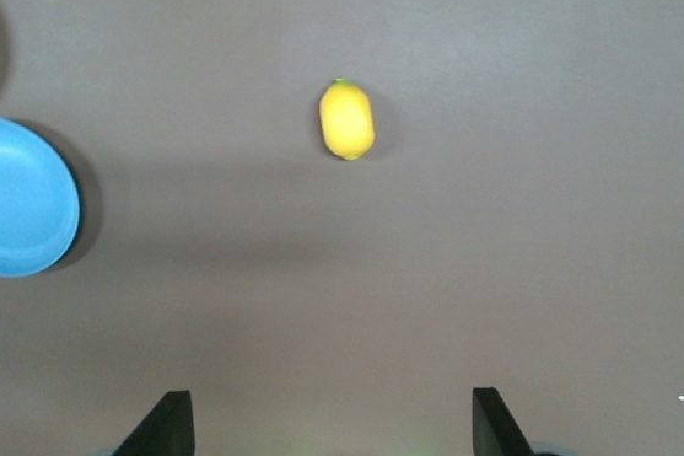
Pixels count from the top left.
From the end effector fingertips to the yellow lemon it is 38.8cm.
